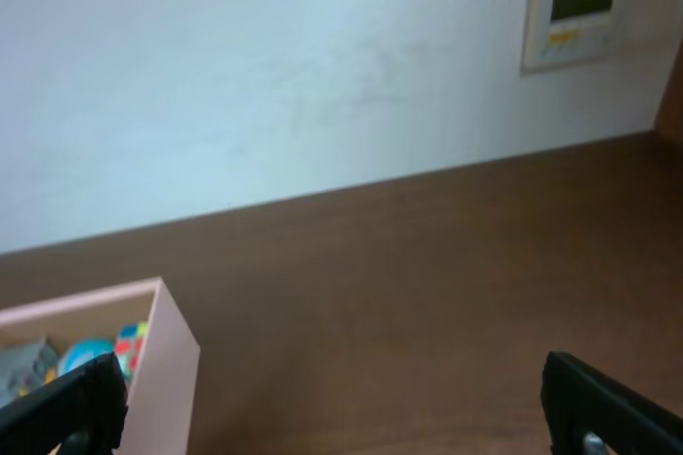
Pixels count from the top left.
Query: side-to-side offset of the multicoloured puzzle cube from fingertips
Result: left: 7.3 inches
Query: Report the depth value at the multicoloured puzzle cube.
Result: 15.3 inches
